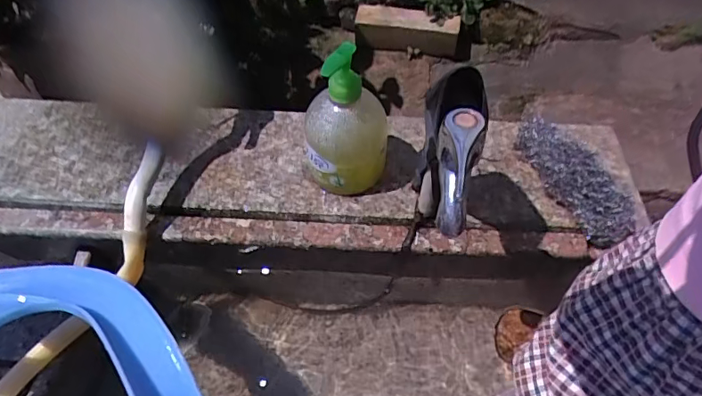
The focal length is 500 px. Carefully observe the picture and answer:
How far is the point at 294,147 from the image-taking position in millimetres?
596

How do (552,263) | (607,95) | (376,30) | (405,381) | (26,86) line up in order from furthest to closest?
(376,30) → (607,95) → (26,86) → (405,381) → (552,263)

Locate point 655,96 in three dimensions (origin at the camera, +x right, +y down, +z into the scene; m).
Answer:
(0.772, -0.257, 1.258)

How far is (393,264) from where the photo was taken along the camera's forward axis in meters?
0.555

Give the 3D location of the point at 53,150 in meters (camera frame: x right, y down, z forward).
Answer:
(-0.362, -0.058, 0.602)

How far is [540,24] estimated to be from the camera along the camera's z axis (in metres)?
1.258

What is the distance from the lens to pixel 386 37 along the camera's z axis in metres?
1.420

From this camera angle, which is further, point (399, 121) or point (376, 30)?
point (376, 30)

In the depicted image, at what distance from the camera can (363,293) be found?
0.619m

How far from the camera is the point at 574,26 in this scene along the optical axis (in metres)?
1.273

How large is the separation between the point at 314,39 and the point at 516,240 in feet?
3.801

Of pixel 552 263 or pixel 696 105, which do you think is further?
pixel 696 105

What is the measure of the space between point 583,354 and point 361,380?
0.367 m

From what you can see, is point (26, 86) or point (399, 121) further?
point (26, 86)

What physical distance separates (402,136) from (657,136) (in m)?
0.929

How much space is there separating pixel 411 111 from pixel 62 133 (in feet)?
2.807

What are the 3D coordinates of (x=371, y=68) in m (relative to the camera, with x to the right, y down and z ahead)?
(0.059, -0.362, 1.385)

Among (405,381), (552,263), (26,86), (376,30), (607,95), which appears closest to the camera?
(552,263)

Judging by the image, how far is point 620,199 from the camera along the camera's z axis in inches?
19.56

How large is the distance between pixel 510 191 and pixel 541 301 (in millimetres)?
151

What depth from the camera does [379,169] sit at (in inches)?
21.12

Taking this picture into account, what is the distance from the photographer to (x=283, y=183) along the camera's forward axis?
22.00 inches

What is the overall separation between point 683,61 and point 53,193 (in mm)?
1407
